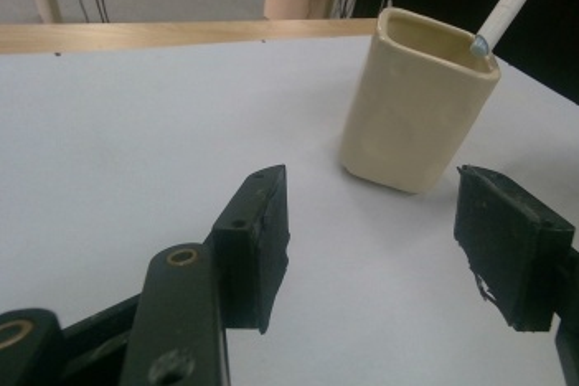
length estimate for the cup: 12.5 centimetres
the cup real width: 7.8 centimetres
